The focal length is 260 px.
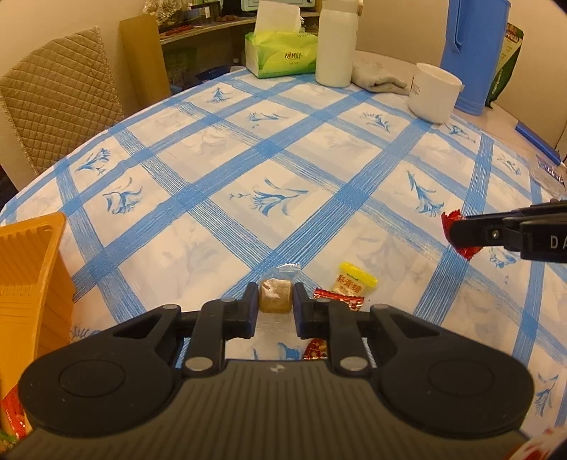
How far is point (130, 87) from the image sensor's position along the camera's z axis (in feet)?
3.131

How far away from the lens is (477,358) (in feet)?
0.160

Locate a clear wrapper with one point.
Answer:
(275,299)

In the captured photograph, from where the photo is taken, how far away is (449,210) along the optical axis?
0.244m

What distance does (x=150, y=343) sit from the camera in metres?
0.065

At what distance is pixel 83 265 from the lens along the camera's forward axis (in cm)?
20.3

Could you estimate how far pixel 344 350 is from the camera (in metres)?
0.066

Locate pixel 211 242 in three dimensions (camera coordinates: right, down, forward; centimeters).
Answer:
(-5.6, 1.6, 22.1)

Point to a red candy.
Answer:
(353, 300)

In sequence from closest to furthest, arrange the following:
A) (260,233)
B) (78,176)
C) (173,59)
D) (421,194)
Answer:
1. (260,233)
2. (421,194)
3. (78,176)
4. (173,59)

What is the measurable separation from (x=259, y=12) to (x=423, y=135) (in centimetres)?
36.5

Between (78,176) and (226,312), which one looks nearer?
(226,312)

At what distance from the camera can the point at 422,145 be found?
317 millimetres

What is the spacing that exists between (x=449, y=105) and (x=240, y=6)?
95.3 cm

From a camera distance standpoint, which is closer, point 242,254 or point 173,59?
point 242,254

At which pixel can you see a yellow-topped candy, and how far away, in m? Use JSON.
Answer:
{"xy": [352, 283], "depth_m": 0.185}

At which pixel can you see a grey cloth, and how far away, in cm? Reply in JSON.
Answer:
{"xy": [379, 76], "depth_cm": 40.7}

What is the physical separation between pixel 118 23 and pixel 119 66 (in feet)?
0.678

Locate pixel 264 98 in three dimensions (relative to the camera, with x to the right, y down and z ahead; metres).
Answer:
(-0.020, -0.202, 0.392)

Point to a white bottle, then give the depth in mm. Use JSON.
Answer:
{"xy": [335, 42], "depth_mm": 364}

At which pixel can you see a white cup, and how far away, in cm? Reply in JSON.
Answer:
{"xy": [434, 92], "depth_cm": 31.9}

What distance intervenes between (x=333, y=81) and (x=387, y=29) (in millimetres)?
861

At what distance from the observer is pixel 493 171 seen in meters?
0.293
